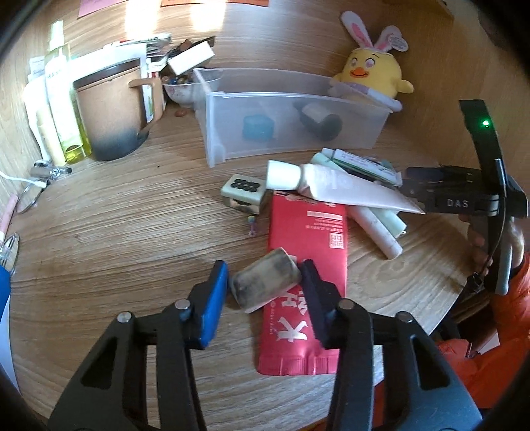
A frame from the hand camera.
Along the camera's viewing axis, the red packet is 13.0 cm out.
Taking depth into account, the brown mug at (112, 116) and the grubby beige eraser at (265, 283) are 22.2 cm apart.
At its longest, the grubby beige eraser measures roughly 4.1 cm.
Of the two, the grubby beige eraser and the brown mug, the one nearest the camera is the grubby beige eraser.
